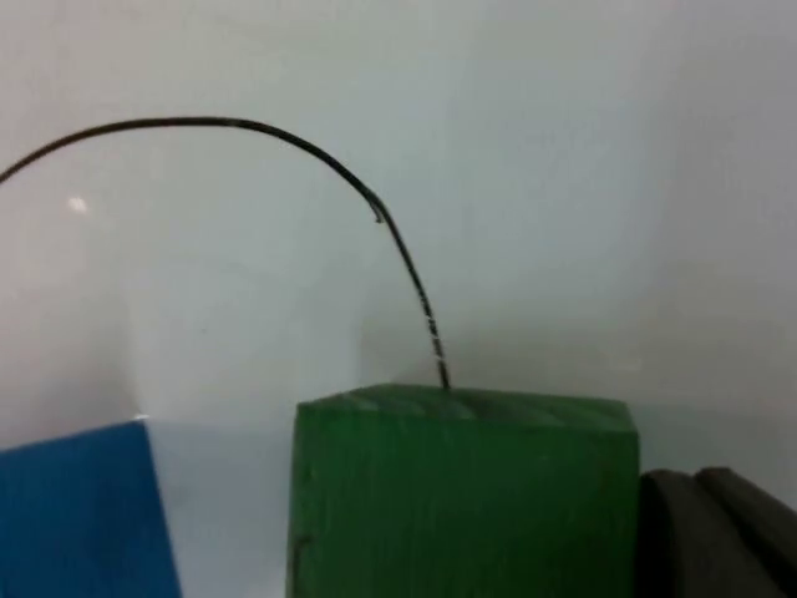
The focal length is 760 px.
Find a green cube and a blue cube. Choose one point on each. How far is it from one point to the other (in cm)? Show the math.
Green cube: pixel (461, 500), depth ≈ 10.7 cm
Blue cube: pixel (75, 516), depth ≈ 14.4 cm
Offset in the image plane ≈ 7.0 cm
Depth offset = 14.4 - 10.7 = 3.7 cm
Distance = sqrt(offset in the image plane^2 + depth offset^2) = sqrt(7.0^2 + 3.7^2) = 7.9 cm
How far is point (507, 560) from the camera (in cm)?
10.5
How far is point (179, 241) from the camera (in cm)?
17.3
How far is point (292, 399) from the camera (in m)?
0.165
